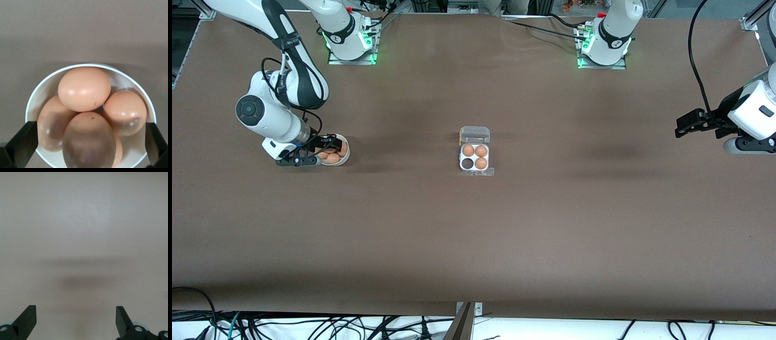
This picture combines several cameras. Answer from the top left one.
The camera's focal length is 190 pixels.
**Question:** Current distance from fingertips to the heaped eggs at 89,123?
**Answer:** About 1.5 cm

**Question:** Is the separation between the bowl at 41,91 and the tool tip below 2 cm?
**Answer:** Nope

